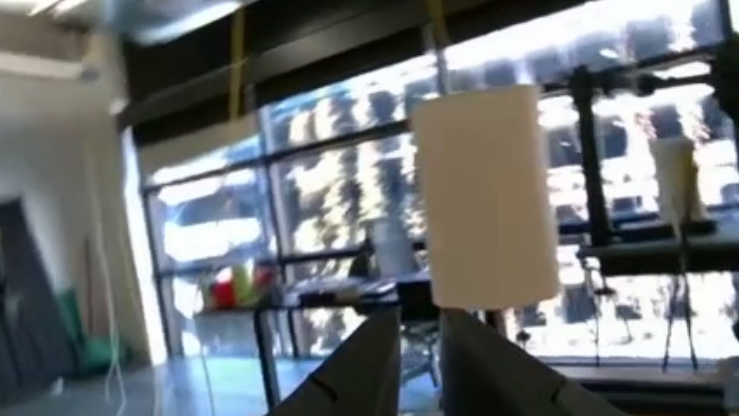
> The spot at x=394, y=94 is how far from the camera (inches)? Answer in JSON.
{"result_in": 144}
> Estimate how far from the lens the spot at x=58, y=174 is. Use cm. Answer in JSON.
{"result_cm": 414}
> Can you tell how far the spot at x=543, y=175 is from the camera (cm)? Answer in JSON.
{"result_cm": 64}
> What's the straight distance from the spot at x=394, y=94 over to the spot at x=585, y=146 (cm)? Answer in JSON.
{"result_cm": 253}
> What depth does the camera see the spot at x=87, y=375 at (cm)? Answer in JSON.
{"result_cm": 425}
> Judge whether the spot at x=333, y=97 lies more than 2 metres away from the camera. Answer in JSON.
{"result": true}
